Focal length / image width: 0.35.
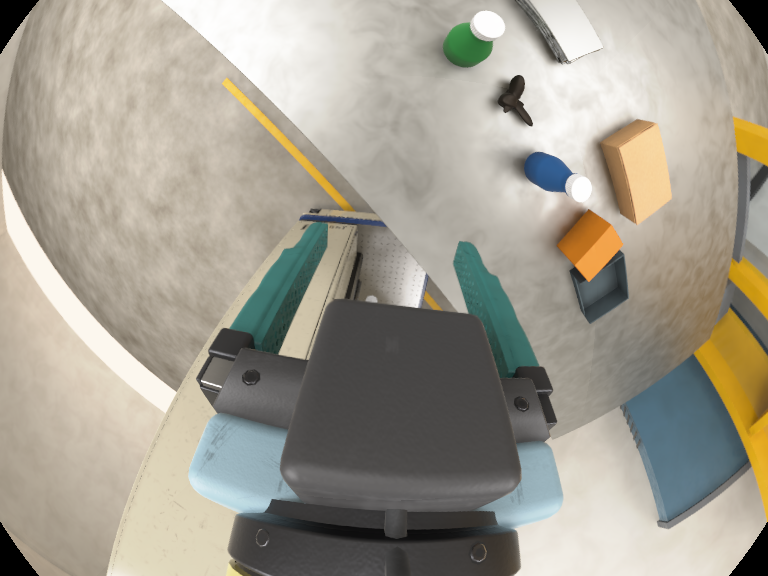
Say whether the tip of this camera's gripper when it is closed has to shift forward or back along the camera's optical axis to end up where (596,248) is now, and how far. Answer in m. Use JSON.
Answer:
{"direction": "forward", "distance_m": 0.189}

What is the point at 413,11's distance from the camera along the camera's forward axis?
237 mm

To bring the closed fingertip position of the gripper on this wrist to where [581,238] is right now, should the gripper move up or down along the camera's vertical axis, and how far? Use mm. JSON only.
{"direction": "up", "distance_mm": 59}

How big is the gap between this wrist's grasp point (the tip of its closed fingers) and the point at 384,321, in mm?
124

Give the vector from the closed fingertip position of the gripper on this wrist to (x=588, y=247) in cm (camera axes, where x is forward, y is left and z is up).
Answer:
(19.6, -34.0, 4.0)

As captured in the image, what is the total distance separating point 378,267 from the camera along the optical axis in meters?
1.215

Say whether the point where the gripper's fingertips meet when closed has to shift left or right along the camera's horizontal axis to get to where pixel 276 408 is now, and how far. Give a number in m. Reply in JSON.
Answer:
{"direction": "left", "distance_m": 0.029}

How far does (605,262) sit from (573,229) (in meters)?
0.087

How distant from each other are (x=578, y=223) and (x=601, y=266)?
0.296 ft

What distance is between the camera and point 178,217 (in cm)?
125.3

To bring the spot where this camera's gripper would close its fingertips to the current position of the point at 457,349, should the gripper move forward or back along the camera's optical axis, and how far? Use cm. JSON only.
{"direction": "back", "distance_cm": 12.3}

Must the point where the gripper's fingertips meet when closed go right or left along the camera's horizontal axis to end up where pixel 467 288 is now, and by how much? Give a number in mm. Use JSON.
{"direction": "right", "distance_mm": 38}

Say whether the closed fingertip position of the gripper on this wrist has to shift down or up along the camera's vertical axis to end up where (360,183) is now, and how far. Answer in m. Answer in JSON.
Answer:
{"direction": "up", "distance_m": 0.136}

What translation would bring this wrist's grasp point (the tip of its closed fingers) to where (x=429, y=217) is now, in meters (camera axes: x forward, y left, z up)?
(0.264, -0.069, 0.088)

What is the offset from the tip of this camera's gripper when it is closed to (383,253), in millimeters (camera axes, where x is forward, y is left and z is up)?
(1006, 7, 122)

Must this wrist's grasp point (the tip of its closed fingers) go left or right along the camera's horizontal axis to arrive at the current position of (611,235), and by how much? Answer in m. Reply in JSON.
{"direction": "right", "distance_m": 0.379}

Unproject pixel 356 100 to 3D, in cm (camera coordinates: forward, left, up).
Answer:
(32.7, 4.0, 27.2)

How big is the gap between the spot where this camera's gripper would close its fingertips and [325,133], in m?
0.296

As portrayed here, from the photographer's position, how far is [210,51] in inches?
28.90

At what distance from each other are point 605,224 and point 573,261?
90 millimetres
